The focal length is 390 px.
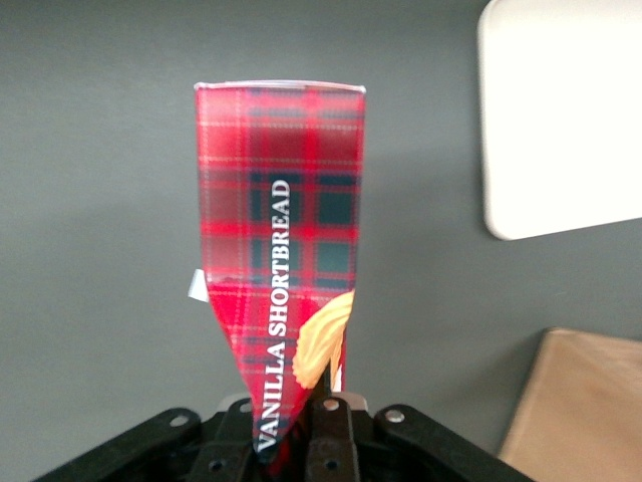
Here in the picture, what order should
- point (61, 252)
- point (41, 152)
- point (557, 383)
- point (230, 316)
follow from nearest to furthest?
point (230, 316)
point (41, 152)
point (61, 252)
point (557, 383)

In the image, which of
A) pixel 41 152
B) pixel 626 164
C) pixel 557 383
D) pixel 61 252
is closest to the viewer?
pixel 41 152

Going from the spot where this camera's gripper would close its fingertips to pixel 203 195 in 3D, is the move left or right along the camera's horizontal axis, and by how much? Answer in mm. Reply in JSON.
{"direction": "left", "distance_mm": 19}

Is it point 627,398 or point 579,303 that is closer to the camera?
point 627,398

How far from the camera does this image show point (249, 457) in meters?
0.089

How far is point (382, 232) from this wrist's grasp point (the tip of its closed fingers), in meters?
0.307

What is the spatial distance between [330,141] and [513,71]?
0.413 meters

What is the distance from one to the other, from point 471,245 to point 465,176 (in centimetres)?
8.4

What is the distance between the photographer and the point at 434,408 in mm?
524

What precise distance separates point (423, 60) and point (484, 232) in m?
0.206

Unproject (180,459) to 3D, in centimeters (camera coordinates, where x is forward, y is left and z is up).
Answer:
(10.4, 3.9, -5.7)

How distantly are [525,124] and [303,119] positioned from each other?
42.2 cm

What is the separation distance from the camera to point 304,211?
99 mm

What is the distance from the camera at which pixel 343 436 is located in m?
0.097

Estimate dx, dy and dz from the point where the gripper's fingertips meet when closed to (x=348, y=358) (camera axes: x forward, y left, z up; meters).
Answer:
(0.327, -0.043, -0.090)

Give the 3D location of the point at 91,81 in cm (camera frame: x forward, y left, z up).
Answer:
(38.5, 23.1, 16.4)

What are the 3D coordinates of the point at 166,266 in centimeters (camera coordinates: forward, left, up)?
(43.9, 17.9, -2.3)

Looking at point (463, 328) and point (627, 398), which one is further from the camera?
point (463, 328)

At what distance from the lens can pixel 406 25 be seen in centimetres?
39.7

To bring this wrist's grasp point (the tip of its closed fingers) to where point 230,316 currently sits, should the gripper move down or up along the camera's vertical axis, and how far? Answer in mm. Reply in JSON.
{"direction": "up", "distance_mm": 33}

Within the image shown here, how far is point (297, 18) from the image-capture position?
386 millimetres

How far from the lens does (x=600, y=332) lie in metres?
0.516

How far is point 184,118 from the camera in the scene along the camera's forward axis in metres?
0.402

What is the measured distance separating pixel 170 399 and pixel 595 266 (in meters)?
0.560

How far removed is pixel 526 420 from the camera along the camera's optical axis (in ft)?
1.726

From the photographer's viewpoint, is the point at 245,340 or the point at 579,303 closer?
the point at 245,340

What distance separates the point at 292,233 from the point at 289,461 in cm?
6.5
